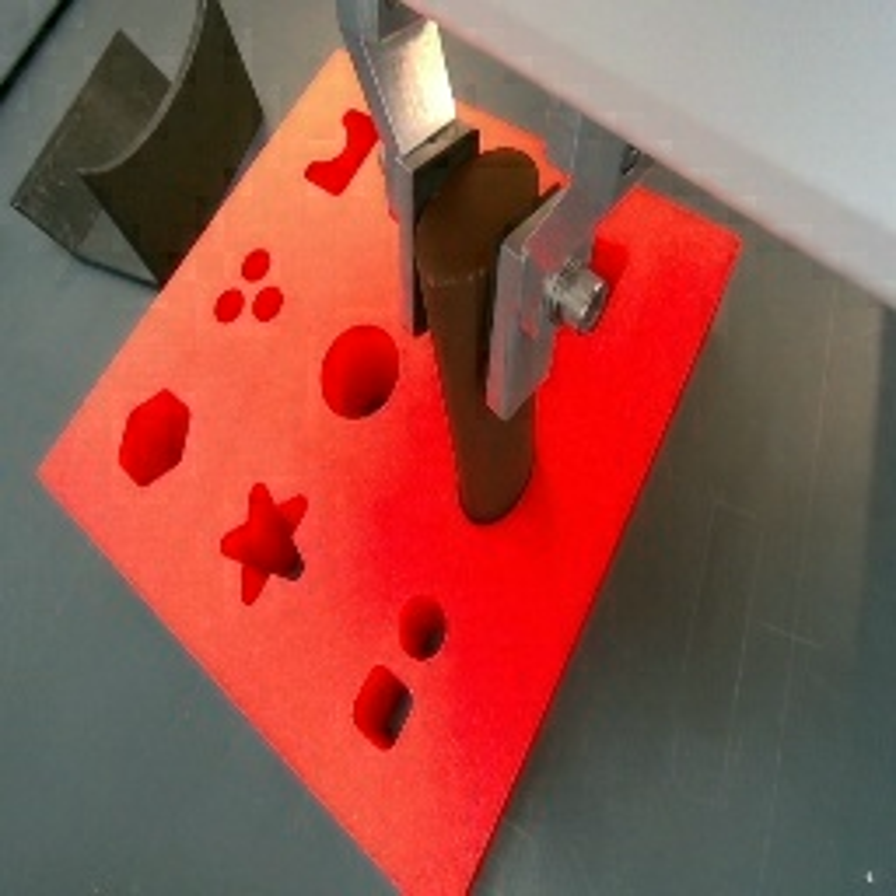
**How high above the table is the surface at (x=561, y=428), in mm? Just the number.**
49

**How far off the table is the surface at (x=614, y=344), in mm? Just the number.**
49

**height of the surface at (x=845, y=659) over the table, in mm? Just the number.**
0

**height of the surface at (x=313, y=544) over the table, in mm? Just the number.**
49

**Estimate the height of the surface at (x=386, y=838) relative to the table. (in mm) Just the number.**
49

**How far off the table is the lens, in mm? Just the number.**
243

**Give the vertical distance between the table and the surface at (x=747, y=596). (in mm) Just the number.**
0

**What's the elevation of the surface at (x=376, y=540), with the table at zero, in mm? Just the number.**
49

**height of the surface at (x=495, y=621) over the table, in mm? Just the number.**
49

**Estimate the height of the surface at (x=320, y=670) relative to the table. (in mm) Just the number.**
49

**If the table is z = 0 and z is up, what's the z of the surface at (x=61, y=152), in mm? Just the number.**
30

